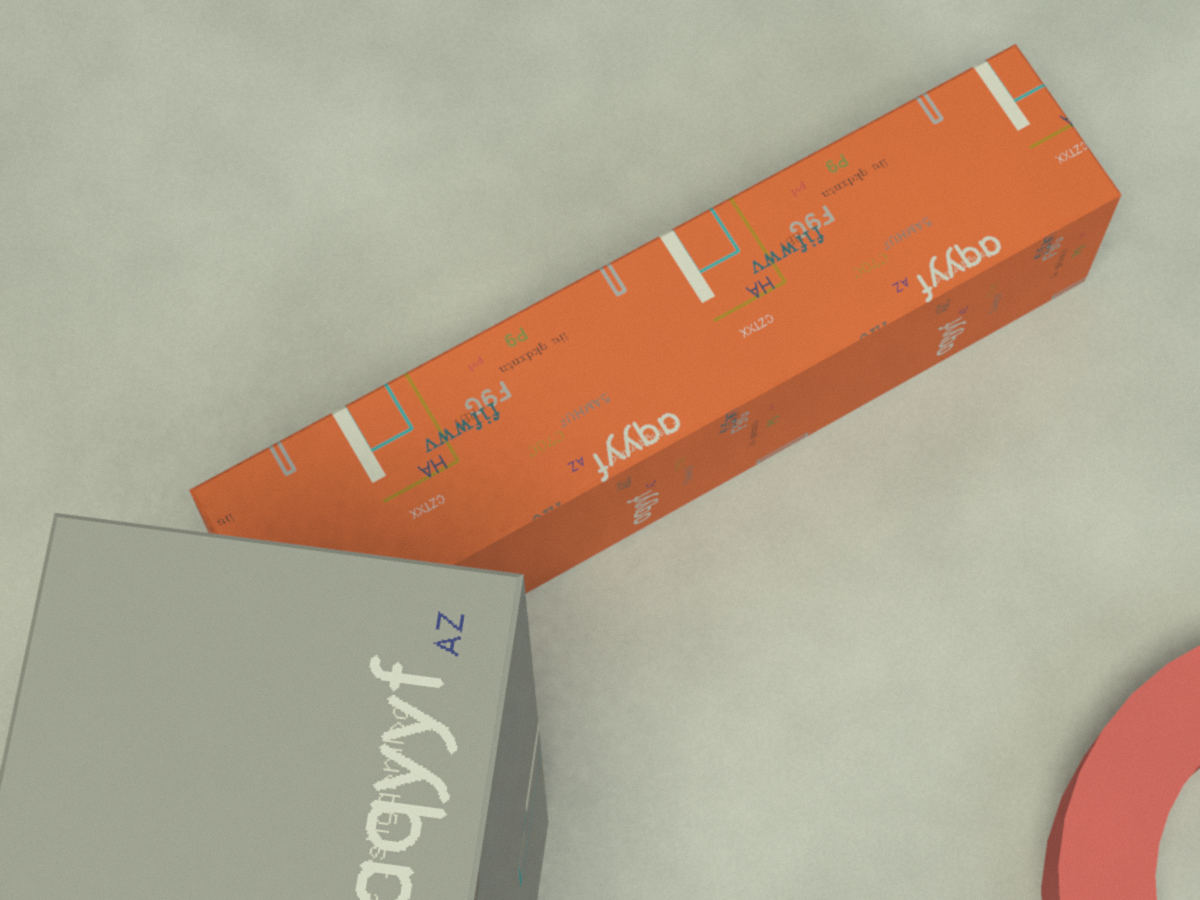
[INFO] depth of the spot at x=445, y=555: 55.5 cm.
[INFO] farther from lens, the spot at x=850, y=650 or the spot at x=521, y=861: The spot at x=850, y=650.
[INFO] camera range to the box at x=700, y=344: 57.0 cm.
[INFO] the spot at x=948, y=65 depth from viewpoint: 64.4 cm.
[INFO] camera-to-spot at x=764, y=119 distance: 64.0 cm.
